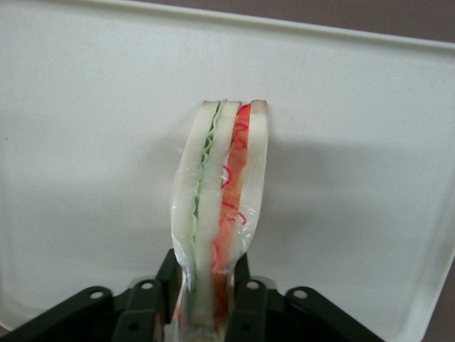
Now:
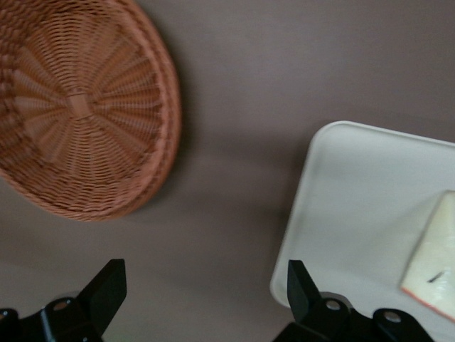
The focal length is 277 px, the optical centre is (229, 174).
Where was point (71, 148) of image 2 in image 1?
out of view
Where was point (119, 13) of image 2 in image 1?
out of view
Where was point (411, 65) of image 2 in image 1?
out of view
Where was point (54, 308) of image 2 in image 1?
on the gripper
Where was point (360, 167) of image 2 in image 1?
[58, 79]
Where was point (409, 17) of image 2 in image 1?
out of view
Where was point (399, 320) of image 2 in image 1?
on the gripper
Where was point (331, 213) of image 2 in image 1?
[43, 169]
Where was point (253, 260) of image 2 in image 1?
out of view
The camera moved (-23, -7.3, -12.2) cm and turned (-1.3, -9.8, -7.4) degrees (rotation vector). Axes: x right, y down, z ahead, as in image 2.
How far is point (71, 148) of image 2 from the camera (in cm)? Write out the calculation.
In image 1: out of view, so can't triangulate
Depth by eye ≈ 38.1 cm
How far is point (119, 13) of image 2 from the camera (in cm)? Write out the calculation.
In image 1: out of view, so can't triangulate
Depth by eye ≈ 30.0 cm
